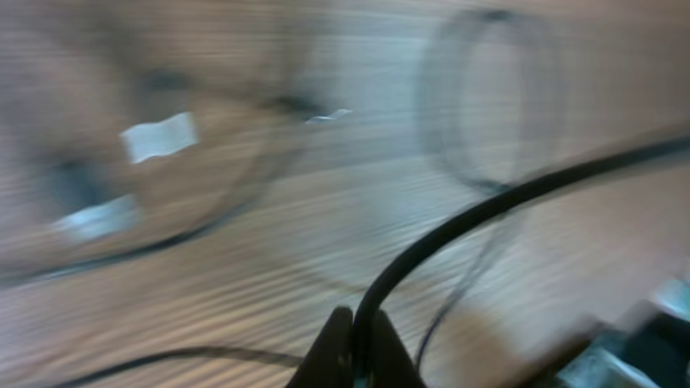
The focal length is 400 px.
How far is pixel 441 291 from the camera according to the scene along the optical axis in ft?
0.93

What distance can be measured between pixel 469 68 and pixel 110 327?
0.23m

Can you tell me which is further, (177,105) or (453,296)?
(453,296)

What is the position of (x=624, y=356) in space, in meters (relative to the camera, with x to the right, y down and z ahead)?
(0.338, 0.197, 0.459)

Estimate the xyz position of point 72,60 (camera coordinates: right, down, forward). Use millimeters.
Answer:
(-91, -45, 135)

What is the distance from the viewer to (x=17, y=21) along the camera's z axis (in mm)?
125

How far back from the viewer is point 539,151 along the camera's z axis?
0.980 ft

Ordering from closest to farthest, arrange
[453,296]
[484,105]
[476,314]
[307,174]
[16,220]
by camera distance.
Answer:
1. [16,220]
2. [307,174]
3. [484,105]
4. [453,296]
5. [476,314]

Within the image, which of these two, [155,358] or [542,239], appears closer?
[155,358]

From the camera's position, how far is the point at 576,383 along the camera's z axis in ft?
1.36

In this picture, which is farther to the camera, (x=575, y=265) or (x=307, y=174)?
(x=575, y=265)

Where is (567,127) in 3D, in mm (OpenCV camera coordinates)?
(181, -54, 311)

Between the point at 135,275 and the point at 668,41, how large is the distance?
19.14 inches

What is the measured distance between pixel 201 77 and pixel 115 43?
30mm

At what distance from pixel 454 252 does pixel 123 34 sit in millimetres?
229

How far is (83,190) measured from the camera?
0.485 ft

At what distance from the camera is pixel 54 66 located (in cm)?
13.3

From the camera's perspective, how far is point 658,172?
0.45m

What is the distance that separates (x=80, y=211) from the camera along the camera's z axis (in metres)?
0.15

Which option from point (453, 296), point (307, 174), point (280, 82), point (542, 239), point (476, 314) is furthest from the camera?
point (542, 239)

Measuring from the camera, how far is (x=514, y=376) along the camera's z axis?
1.288ft

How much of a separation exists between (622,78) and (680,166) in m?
0.24

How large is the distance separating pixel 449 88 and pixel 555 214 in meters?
0.18
